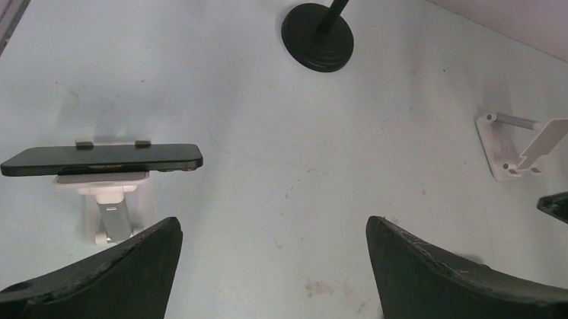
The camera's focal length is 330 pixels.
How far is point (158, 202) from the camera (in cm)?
35.7
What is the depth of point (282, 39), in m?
0.471
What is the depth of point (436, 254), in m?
0.095
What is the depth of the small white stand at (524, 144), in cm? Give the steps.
Actual size ~ 8.0 cm
Edge pixels: (522, 171), (526, 119)
Size in pixels = sqrt((526 - 522)**2 + (171 - 119)**2) = 52 px
Distance from the camera = focal length * actual size / size in pixels = 330 * 8.0 / 52 = 50.8 cm
